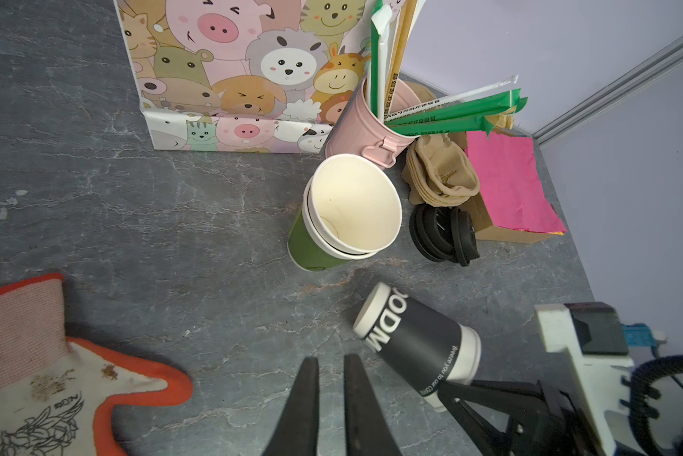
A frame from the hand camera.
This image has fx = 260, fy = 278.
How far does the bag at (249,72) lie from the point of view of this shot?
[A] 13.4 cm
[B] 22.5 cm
B
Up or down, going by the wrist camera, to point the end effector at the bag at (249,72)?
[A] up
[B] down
A
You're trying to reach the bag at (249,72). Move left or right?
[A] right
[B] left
B
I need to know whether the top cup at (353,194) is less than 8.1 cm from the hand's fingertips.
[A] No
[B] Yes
A
